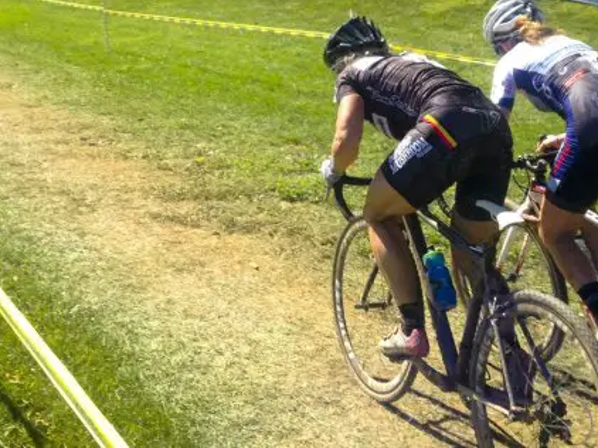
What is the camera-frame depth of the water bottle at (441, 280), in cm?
431.2
